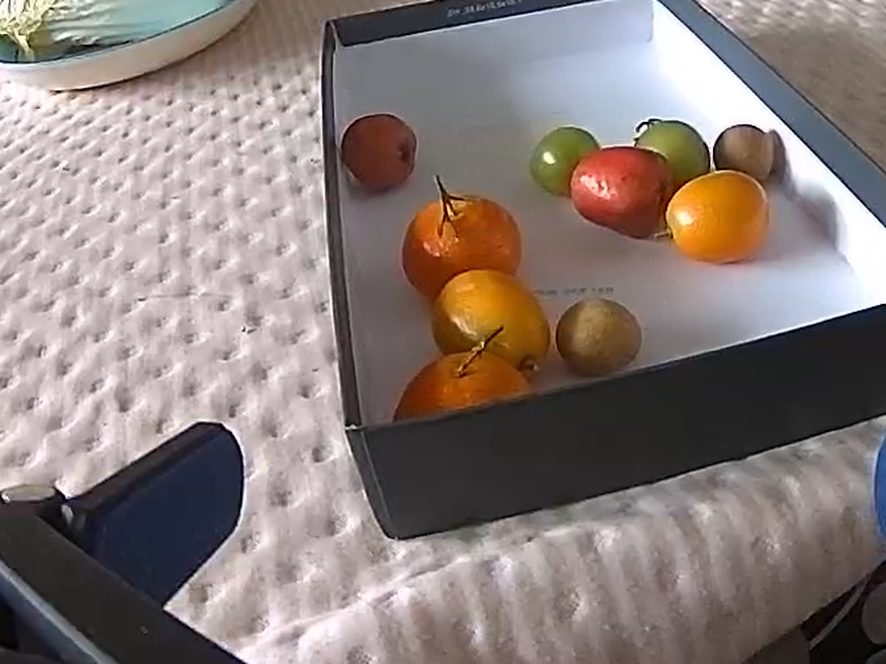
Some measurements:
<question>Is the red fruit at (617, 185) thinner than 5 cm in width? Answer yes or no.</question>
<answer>yes</answer>
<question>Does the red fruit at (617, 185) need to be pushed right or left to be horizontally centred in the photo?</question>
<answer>left</answer>
